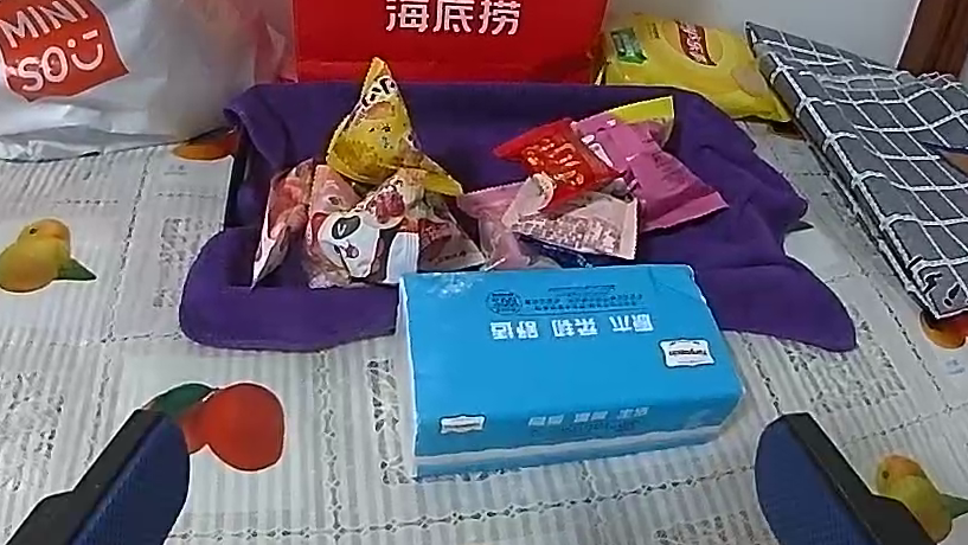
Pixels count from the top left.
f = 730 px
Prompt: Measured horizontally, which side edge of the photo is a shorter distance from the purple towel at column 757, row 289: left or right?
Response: right

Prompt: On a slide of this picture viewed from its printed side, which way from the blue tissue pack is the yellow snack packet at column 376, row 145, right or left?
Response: left

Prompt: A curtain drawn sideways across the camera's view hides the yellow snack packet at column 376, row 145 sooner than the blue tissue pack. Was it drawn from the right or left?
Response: left

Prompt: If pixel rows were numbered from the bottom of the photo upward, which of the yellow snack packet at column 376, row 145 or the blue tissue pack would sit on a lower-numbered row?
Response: the blue tissue pack

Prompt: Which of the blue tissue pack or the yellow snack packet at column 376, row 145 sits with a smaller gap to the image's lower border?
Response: the blue tissue pack

